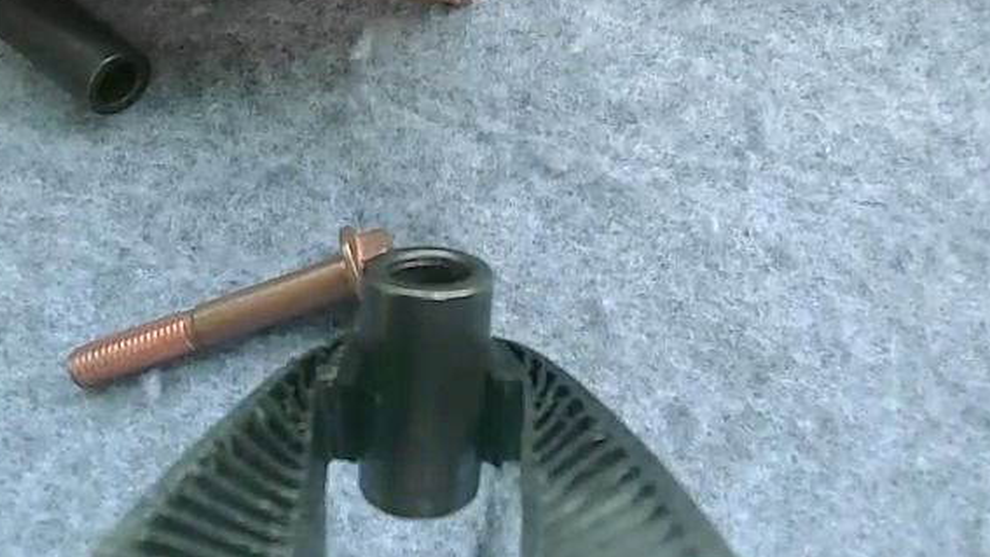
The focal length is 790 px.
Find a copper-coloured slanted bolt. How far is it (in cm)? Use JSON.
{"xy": [133, 351], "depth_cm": 17.3}
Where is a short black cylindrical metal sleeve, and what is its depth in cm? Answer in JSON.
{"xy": [48, 28], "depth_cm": 18.5}
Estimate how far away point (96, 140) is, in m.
0.194
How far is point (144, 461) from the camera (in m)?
0.173
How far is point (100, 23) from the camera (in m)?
0.190
